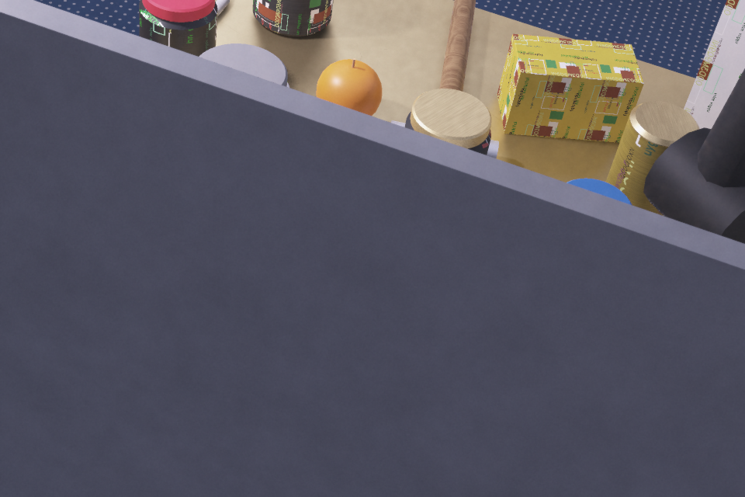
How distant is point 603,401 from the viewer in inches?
28.63

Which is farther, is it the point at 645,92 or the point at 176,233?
the point at 645,92

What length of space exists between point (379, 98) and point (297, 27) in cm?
16.5

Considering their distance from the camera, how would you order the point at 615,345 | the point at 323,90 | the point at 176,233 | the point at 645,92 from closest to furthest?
the point at 615,345 < the point at 176,233 < the point at 323,90 < the point at 645,92

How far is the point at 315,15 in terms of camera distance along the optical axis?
4.329 ft

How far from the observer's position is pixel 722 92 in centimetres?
118.7

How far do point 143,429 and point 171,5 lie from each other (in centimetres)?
43.9

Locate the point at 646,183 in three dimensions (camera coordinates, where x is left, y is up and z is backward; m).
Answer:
(-0.216, 0.051, -0.952)

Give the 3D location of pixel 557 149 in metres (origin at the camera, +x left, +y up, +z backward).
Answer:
(-0.193, 0.103, -1.257)

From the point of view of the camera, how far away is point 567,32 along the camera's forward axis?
300.7cm

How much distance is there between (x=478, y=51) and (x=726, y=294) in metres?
0.765

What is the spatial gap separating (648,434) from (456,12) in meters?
0.750

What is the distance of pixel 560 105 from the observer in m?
1.239

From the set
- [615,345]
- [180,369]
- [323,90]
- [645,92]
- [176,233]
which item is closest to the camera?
[615,345]

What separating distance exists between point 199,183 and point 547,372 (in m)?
0.240

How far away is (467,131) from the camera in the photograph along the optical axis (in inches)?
43.36

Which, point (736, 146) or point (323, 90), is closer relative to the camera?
point (736, 146)

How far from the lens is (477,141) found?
1106mm

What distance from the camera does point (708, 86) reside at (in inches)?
46.93

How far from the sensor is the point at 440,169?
0.657 m

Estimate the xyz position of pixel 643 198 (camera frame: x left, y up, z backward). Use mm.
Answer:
(-255, 47, -1136)

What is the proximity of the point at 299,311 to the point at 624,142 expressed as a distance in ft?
1.543

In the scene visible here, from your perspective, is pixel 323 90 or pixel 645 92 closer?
pixel 323 90
